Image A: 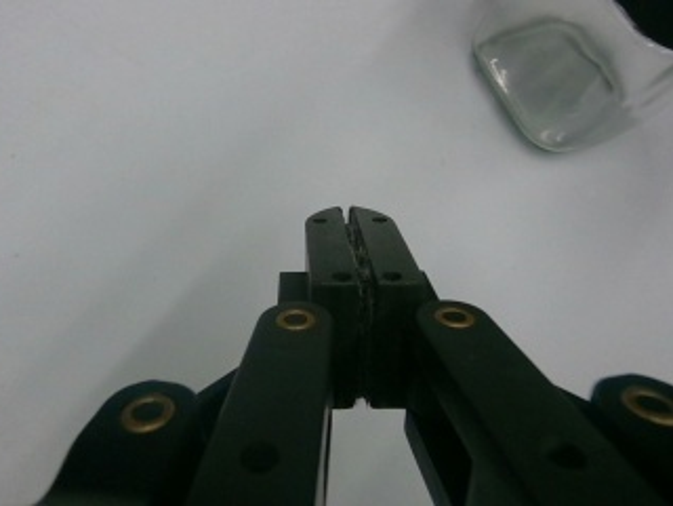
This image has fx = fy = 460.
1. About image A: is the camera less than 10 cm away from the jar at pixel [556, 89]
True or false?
false
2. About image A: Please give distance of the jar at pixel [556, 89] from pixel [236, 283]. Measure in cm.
17.5
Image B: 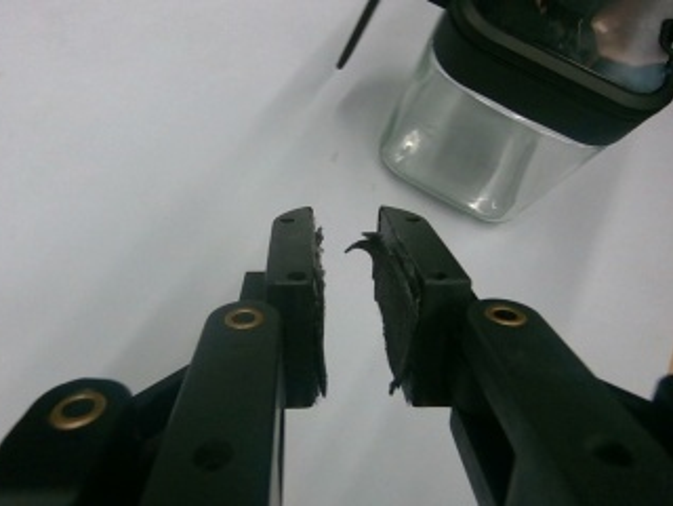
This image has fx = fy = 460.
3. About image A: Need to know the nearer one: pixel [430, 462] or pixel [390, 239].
pixel [430, 462]
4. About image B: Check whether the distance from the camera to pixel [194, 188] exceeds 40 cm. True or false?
false
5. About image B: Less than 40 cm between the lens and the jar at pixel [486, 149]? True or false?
true
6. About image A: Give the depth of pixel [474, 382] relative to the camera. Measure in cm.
6.3
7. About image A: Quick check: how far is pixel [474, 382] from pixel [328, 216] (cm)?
6.6
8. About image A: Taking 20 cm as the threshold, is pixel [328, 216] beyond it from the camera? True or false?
false
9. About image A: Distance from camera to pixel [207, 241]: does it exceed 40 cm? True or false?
false
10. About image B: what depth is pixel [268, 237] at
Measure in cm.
19.3
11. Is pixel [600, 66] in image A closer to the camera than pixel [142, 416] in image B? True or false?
false
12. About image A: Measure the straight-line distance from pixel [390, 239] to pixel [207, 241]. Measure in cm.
9.2
